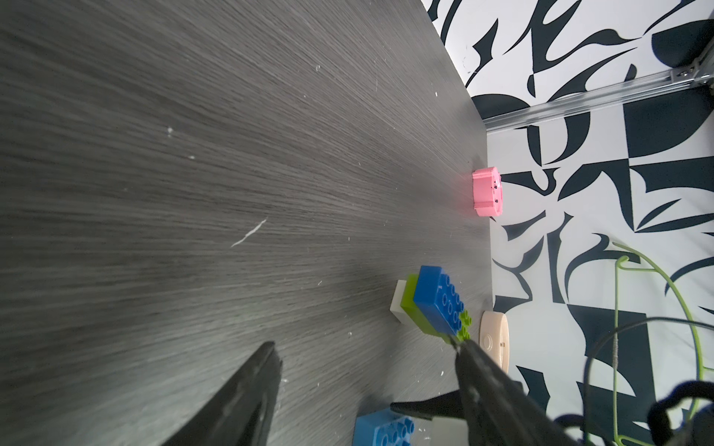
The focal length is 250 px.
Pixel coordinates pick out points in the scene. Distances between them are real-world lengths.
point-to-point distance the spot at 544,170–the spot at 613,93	21 cm
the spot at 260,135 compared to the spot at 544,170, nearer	The spot at 260,135
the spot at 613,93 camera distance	59 cm
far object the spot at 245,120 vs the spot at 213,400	The spot at 245,120
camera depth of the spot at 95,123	9 cm
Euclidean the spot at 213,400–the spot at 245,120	12 cm
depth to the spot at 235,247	13 cm
